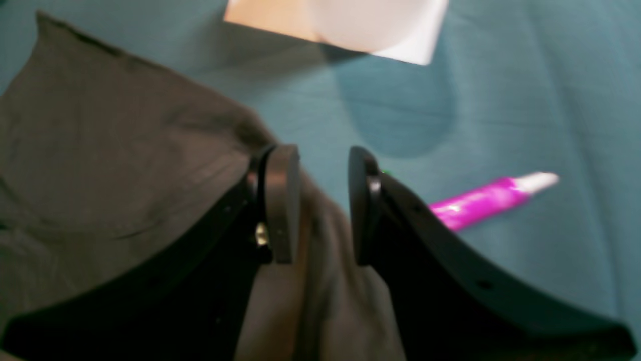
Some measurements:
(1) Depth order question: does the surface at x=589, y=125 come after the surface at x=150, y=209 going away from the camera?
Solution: No
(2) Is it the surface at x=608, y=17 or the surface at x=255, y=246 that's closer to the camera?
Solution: The surface at x=255, y=246
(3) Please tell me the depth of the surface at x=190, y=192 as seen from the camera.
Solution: 7.2 inches
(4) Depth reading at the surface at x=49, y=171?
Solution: 7.8 inches
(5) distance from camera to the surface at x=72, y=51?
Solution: 8.4 inches
